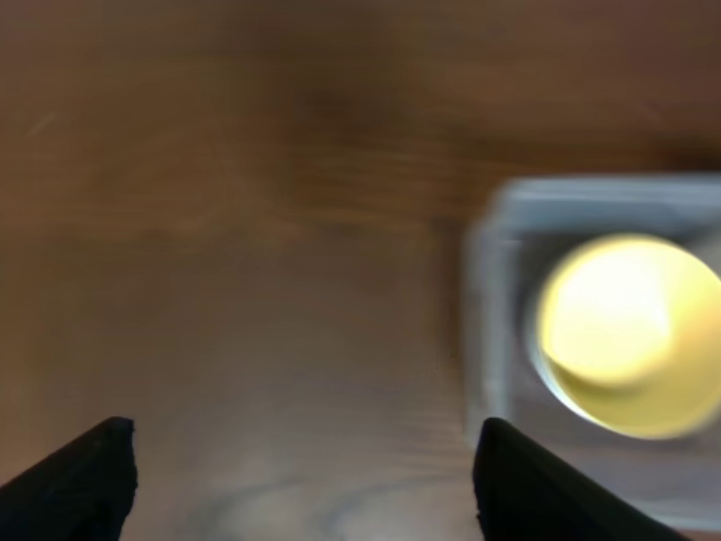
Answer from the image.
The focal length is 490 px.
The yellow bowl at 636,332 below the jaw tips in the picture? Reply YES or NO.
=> NO
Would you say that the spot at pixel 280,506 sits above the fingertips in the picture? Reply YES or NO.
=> NO
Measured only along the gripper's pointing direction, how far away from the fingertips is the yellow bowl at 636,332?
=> Around 21.6 centimeters
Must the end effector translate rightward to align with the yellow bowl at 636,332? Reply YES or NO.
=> YES
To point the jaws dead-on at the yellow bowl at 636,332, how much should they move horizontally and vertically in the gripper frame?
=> 23.9 centimeters right / 11.6 centimeters down
